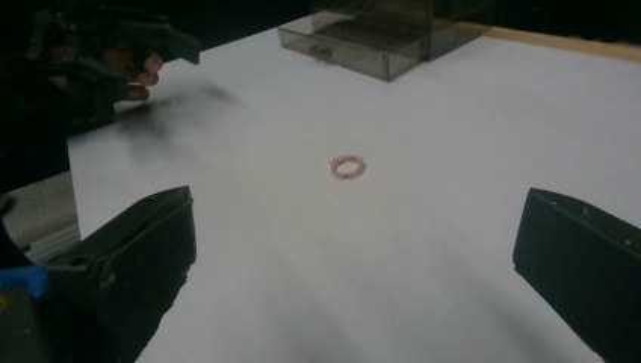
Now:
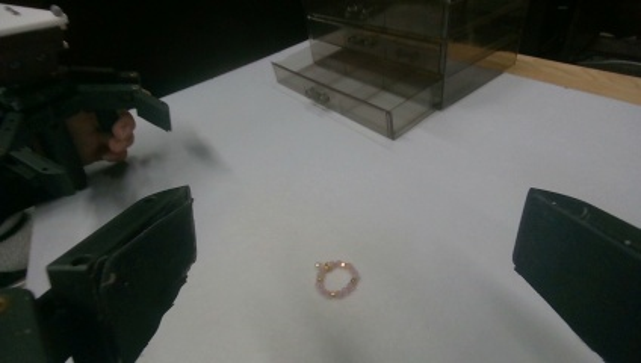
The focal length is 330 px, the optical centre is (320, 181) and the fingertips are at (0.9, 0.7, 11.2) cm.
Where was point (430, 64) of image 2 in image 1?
[418, 20]
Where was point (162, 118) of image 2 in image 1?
[192, 51]
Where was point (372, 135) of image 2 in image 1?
[370, 79]
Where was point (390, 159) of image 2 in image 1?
[387, 95]
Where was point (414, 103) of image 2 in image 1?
[405, 56]
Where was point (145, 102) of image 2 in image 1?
[177, 36]
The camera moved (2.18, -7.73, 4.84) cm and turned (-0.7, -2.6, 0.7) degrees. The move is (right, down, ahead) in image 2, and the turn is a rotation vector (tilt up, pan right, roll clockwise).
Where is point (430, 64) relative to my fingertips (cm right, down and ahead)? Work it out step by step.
Same point in image 1: (418, 20)
Lens distortion: small
Corrected for the turn = (418, 20) rotated by (0.7, 2.6, -0.7) degrees = (433, 11)
Shift in y = 11 - 64 = -53 px
Pixels from centre = 11 - 181 = -170 px
Depth = (focal length * move down - pixels from centre * move ahead) / shift = (330 * (-7.73) - (-170) * 4.84) / (-53) = (-2550.9 - (-822.8)) / (-53) = -1728.1 / (-53) = 32.6 cm
Right of the camera = (x - centre x) * depth / focal length = (430 - 320) * 32.6 / 330 = 10.9 cm
Down from the camera = (y - centre y) * depth / focal length = (64 - 181) * 32.6 / 330 = -11.6 cm
Offset = (right, down, depth) - fingertips = (10.9, -11.6, 32.6) - (0.9, 0.7, 11.2) = (10.0, -12.3, 21.4) cm
Would closing now pinch that exact spot? no
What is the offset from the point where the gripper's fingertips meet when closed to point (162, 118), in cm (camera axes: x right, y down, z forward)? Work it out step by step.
Same point in image 1: (192, 51)
Lens distortion: small
Corrected for the turn = (192, 51) rotated by (0.7, 2.6, -0.7) degrees = (207, 50)
Shift in y = 50 - 118 = -68 px
Pixels from centre = 50 - 181 = -131 px
Depth = (focal length * move down - pixels from centre * move ahead) / shift = (330 * (-7.73) - (-131) * 4.84) / (-68) = (-2550.9 - (-634.04)) / (-68) = -1916.86 / (-68) = 28.2 cm
Right of the camera = (x - centre x) * depth / focal length = (162 - 320) * 28.2 / 330 = -13.5 cm
Down from the camera = (y - centre y) * depth / focal length = (118 - 181) * 28.2 / 330 = -5.4 cm
Offset = (right, down, depth) - fingertips = (-13.5, -5.4, 28.2) - (0.9, 0.7, 11.2) = (-14.4, -6.1, 17.0) cm
Would closing now pinch that exact spot? no
